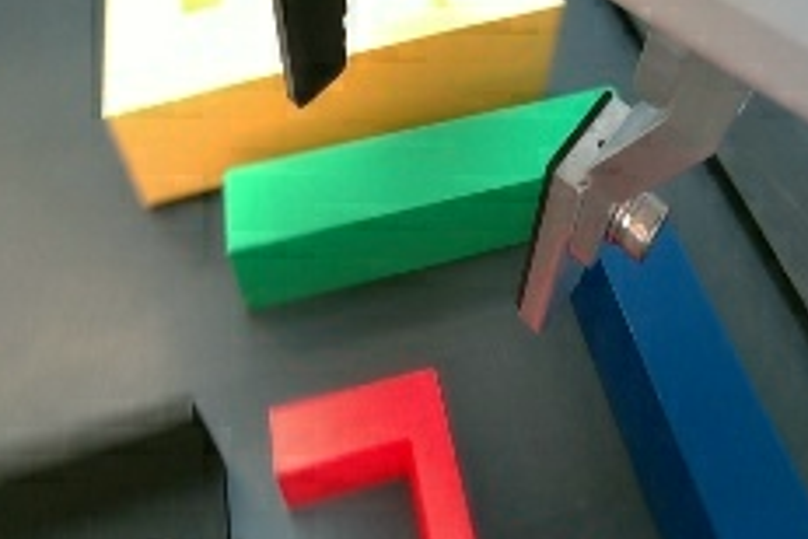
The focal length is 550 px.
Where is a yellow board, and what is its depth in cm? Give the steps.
Position in the image: (449, 15)
Edge pixels: (106, 22), (557, 22)
Size in pixels = 557 - 106 = 451 px
Physical size ~ 23.4 cm
Depth = focal length * physical size / size in pixels = 550 * 23.4 / 451 = 28.5 cm
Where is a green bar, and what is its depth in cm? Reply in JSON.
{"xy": [351, 215], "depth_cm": 24.4}
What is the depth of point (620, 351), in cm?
22.8
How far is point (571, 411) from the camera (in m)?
0.24
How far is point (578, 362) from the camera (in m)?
0.25
